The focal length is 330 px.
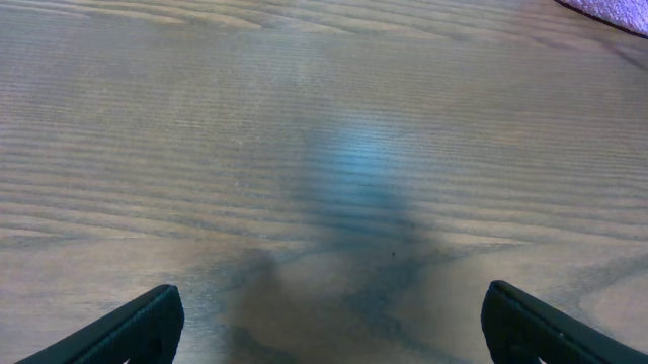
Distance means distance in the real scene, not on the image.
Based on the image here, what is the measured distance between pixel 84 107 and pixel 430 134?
0.234m

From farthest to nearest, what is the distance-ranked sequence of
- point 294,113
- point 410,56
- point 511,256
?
point 410,56
point 294,113
point 511,256

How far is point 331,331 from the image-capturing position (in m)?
0.164

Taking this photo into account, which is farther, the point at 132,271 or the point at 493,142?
the point at 493,142

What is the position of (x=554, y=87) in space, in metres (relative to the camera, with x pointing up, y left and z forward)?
(0.077, -0.183, 0.262)

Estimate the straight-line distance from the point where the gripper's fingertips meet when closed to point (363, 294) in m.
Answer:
0.086

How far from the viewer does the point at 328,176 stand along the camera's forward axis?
20.6 cm

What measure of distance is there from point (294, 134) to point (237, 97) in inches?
2.00

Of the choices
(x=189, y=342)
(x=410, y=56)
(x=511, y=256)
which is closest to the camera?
(x=189, y=342)

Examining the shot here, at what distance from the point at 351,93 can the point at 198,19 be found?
14.2 centimetres

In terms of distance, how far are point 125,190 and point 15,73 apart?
0.426ft

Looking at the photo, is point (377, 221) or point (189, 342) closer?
point (189, 342)

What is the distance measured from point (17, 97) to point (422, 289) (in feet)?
0.929

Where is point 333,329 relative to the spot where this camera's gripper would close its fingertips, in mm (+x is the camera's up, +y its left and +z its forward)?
(-40, -4, 70)

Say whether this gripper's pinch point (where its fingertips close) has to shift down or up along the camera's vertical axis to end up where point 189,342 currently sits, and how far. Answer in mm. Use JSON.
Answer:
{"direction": "down", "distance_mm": 43}

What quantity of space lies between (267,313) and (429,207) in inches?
4.40

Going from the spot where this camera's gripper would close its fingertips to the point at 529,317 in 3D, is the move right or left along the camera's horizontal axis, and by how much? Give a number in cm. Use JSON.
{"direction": "right", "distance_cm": 4.7}

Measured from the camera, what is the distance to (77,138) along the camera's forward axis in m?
0.205

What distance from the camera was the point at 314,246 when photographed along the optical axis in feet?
0.604

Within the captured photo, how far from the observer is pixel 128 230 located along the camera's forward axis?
7.09 inches

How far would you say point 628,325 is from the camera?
177 millimetres

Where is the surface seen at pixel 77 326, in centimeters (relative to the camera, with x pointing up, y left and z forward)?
(-6.9, 12.0, 15.6)

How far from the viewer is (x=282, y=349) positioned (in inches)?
6.26

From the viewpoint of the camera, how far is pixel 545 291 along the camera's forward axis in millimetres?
183

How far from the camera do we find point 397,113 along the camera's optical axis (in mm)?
235

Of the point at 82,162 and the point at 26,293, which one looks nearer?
the point at 26,293

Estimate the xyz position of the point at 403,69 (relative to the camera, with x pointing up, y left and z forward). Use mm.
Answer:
(89, -60, 258)
